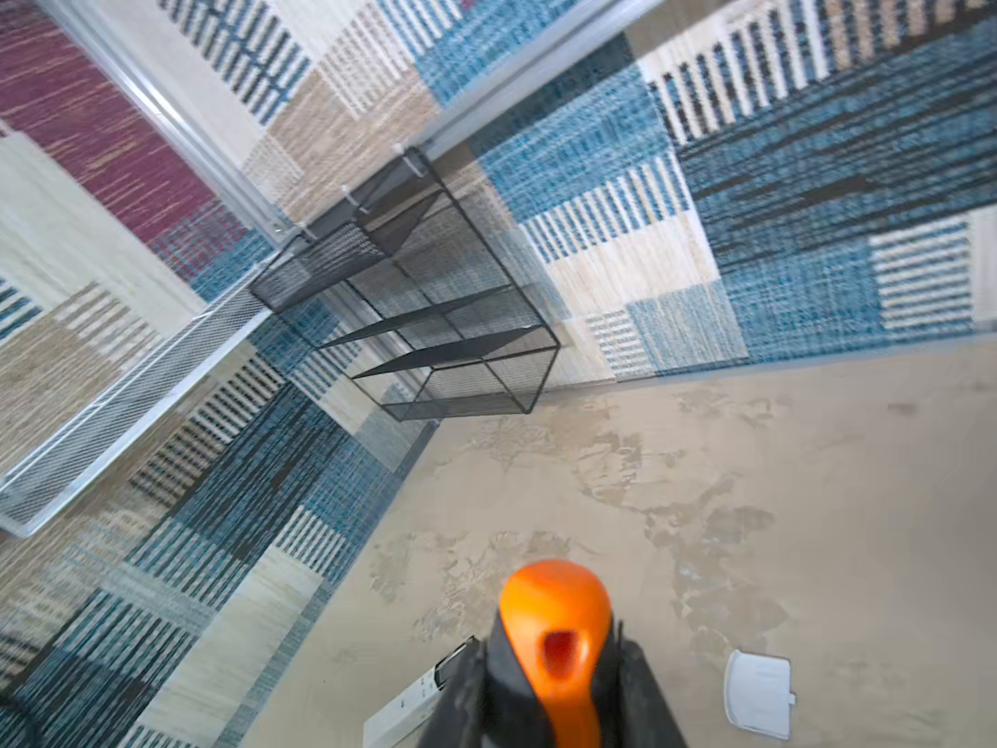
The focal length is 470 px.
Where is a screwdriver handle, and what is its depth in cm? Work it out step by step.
Pixel: (549, 701)
Opposite edges: (484, 694), (615, 695)
Size in the image = sqrt((615 - 484)^2 + (695 - 694)^2) = 131 px
Real size: about 2.2 cm
Depth = focal length * real size / size in the image = 470 * 2.2 / 131 = 7.9 cm
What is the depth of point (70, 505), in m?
0.59
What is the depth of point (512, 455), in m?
0.71
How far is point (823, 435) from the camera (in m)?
0.45
